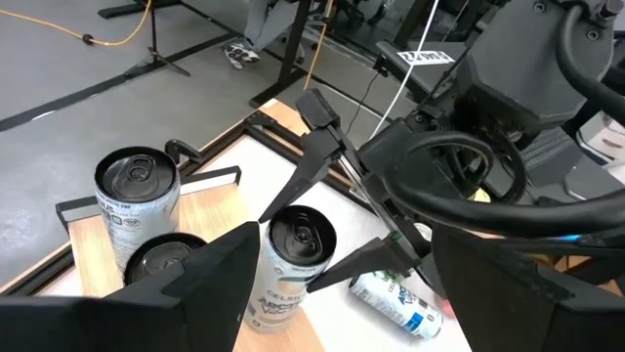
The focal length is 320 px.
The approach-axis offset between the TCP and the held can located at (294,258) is 9.7cm.
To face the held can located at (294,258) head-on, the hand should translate 2.5cm left and 7.5cm down.
